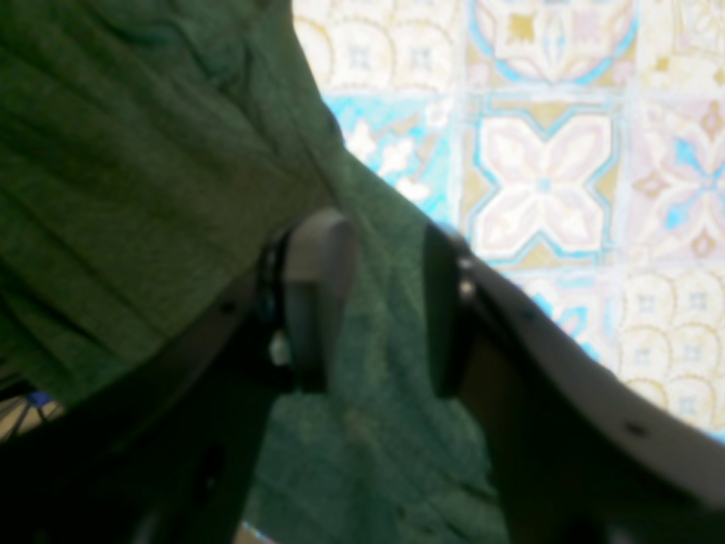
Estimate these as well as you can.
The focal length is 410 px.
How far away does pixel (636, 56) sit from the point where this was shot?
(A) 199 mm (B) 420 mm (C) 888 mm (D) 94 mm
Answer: (A)
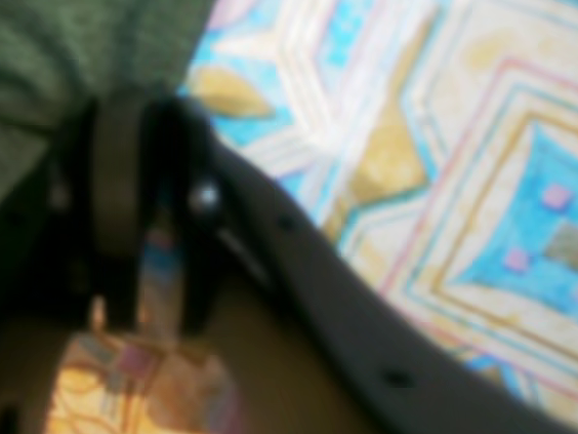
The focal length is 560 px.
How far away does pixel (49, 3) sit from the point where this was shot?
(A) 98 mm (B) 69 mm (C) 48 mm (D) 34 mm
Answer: (A)
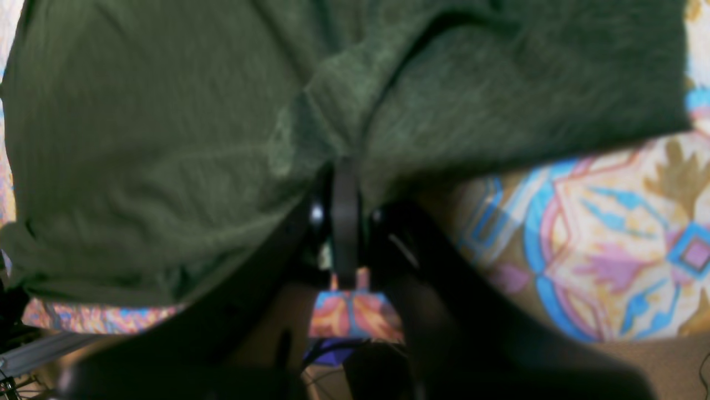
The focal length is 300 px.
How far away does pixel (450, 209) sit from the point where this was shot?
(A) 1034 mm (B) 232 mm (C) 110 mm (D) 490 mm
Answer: (C)
